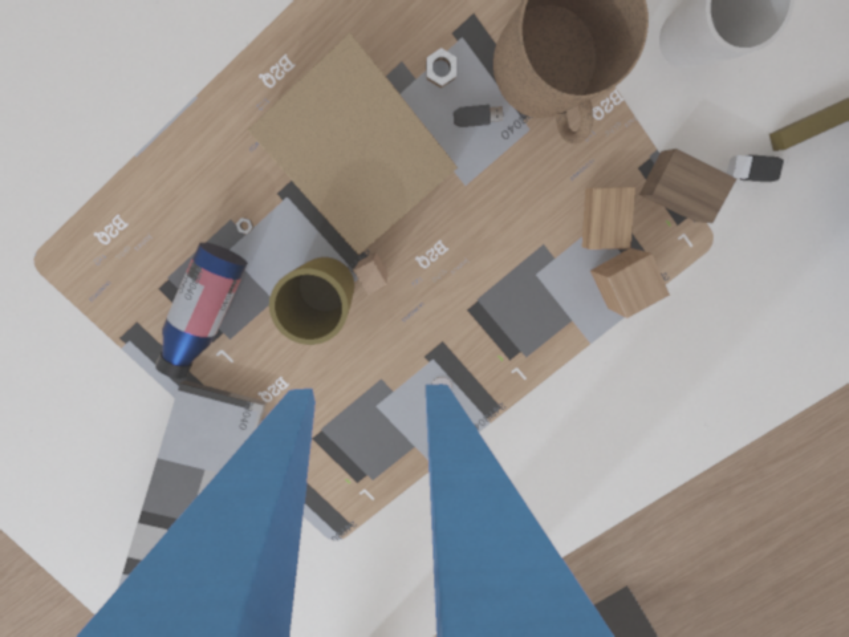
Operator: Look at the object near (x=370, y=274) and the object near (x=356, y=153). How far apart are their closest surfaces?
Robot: 0.9 cm
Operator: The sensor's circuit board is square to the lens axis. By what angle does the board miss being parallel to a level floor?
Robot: 14 degrees
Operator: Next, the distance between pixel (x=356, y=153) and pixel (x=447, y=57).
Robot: 12.0 cm
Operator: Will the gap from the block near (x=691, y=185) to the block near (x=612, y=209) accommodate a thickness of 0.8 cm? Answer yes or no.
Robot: Yes
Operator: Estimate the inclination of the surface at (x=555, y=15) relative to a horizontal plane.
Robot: 0 degrees
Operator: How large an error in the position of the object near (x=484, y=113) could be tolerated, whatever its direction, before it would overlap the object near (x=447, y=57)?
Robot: 2.3 cm
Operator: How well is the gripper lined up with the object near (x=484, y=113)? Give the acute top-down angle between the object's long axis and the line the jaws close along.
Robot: 4 degrees
